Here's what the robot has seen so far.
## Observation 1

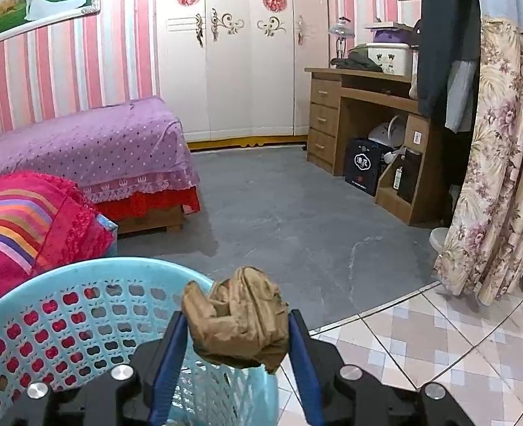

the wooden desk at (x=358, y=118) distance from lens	183 centimetres
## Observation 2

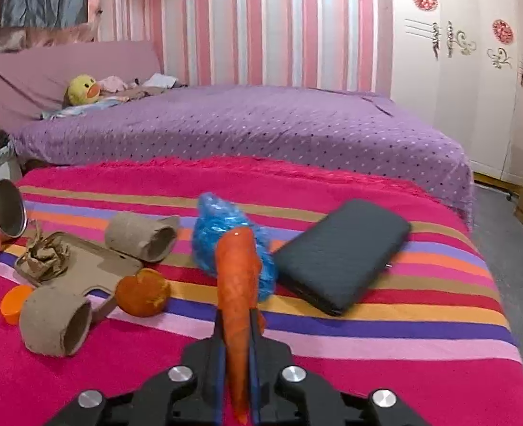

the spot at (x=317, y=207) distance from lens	32 centimetres
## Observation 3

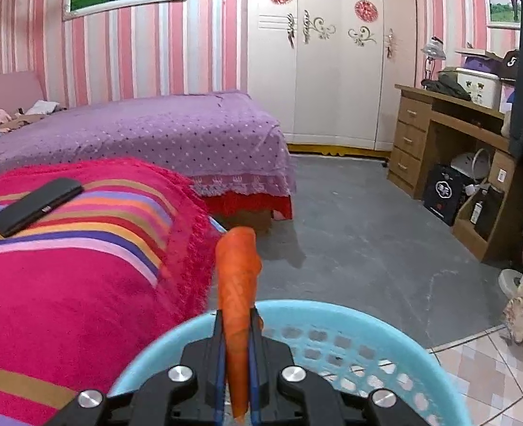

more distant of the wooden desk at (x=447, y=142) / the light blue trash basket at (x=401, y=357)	the wooden desk
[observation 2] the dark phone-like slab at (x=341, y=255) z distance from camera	24 centimetres
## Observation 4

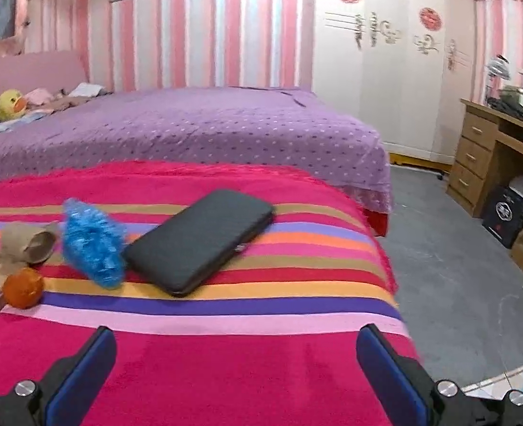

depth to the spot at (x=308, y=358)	17 centimetres
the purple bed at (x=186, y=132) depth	91 centimetres
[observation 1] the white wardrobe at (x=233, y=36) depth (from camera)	217 centimetres
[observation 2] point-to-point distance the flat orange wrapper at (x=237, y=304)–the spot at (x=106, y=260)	20 centimetres
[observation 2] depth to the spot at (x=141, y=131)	100 centimetres
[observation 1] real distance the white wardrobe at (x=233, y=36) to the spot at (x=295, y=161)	119 centimetres
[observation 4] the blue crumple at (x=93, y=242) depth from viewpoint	22 centimetres
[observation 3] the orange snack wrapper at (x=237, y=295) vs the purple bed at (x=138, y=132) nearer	the orange snack wrapper
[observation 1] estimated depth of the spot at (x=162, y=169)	105 centimetres
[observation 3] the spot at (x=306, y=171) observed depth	213 centimetres
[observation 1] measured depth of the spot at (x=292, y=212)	147 centimetres
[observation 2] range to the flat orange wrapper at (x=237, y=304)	11 centimetres
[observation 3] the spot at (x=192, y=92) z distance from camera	273 centimetres
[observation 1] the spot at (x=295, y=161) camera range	226 centimetres
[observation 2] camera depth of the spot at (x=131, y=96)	184 centimetres
